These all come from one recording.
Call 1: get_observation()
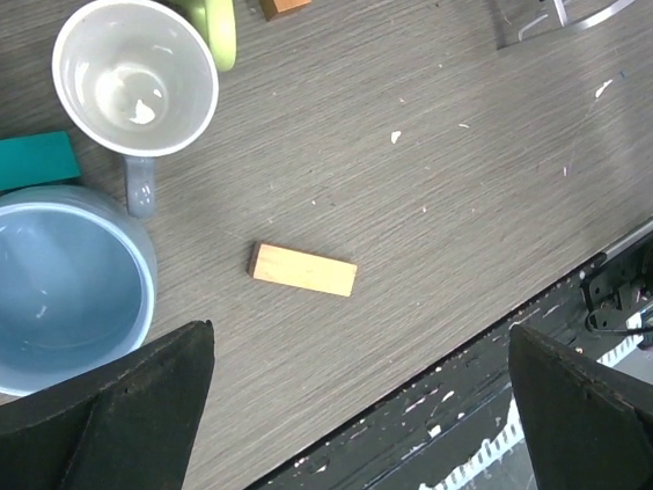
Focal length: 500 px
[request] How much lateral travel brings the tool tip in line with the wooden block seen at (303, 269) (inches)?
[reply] Estimate: 1.7 in left.
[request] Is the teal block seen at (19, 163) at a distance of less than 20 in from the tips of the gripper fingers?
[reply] Yes.
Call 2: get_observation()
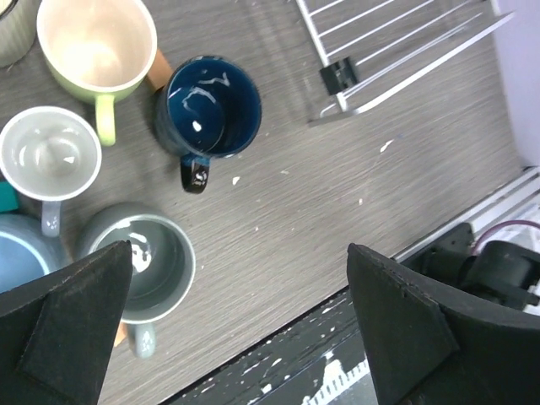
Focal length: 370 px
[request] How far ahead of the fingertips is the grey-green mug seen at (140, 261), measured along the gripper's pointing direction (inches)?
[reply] 4.2 in.
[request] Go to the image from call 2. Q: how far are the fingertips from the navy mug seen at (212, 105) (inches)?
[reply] 11.0 in, roughly.
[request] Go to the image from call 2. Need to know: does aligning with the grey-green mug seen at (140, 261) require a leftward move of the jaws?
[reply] Yes.
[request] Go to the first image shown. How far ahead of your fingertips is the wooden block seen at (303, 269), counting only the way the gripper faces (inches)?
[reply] Approx. 5.7 in.
